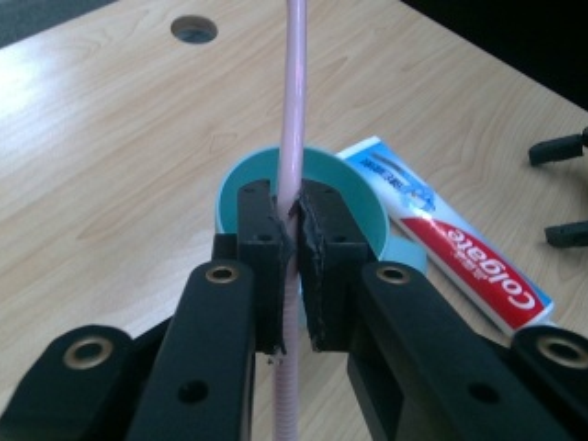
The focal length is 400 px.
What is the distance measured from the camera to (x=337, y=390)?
0.256 meters

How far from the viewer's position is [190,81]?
365 millimetres

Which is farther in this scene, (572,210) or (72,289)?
(572,210)

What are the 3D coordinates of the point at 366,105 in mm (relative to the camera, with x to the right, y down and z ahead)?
(70, -113, 399)

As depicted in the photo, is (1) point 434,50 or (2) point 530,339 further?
(1) point 434,50

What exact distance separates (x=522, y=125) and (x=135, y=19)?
1.365ft

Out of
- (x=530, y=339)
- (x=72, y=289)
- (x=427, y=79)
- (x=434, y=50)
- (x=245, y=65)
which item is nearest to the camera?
(x=530, y=339)

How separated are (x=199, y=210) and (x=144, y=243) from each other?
0.048m

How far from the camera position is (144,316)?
0.251 metres

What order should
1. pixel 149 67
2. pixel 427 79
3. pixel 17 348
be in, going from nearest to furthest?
pixel 17 348, pixel 149 67, pixel 427 79

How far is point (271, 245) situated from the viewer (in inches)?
3.26

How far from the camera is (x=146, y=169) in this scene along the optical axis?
306mm

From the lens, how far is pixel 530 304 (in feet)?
0.914

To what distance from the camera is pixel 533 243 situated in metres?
0.355

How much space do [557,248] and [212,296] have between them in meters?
0.373

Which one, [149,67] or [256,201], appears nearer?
[256,201]

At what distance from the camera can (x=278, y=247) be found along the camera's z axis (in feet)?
0.272

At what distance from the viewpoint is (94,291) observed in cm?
25.1

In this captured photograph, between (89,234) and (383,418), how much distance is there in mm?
257

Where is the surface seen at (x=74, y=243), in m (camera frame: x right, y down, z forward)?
(-0.153, 0.016, 0.264)

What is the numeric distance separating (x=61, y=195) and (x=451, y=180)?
1.069 feet

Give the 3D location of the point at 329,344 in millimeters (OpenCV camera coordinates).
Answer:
(8, 27, 87)

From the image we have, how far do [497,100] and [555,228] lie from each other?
0.176m
